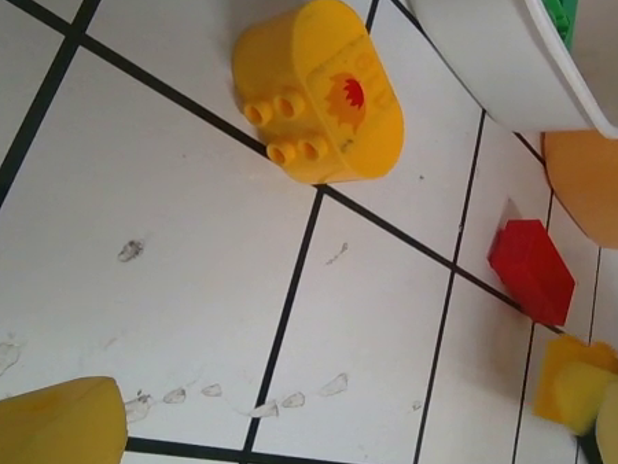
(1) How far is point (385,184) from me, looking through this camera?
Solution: Approximately 24 cm
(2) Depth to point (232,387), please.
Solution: Approximately 18 cm
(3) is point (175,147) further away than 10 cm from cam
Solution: Yes
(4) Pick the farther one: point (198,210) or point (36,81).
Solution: Point (198,210)
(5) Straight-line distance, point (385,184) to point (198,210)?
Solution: Approximately 9 cm
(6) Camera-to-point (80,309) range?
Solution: Approximately 15 cm
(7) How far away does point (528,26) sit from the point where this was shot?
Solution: Approximately 21 cm
